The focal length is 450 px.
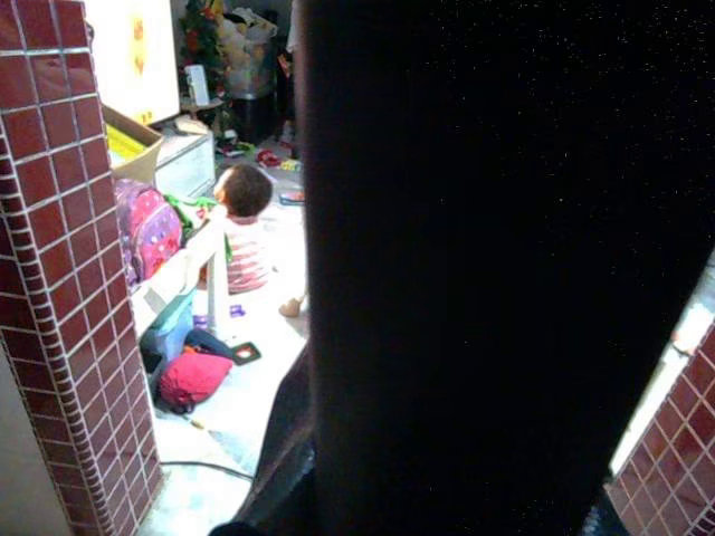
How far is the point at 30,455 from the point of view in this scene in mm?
680

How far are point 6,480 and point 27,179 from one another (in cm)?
55.4

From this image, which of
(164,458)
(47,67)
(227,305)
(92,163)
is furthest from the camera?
(227,305)

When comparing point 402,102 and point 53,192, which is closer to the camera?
point 402,102

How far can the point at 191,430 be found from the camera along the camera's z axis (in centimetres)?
104.6

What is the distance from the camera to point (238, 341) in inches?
52.34

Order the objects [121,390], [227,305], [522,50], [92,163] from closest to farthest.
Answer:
[522,50] → [92,163] → [121,390] → [227,305]

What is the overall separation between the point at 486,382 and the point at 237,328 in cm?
138.2

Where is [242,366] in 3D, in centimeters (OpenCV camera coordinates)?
(-32.3, 29.1, 123.8)

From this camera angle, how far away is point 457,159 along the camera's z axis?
0.171 ft

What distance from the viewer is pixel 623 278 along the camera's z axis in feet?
0.177

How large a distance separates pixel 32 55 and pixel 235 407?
87.6 cm

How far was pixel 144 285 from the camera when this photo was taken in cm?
82.6

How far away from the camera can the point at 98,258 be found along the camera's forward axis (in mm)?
613

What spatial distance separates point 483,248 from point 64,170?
0.600 m

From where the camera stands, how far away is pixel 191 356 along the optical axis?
3.790ft

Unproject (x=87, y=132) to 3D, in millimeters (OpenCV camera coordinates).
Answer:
(-336, -158, 553)

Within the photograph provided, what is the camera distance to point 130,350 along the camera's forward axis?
732mm

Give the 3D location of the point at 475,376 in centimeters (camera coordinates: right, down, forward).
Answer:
(1.6, 1.6, 6.1)

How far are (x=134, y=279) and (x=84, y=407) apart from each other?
0.252 m

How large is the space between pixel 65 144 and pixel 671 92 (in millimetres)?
612

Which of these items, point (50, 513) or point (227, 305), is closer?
point (50, 513)

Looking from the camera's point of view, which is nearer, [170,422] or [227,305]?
[170,422]
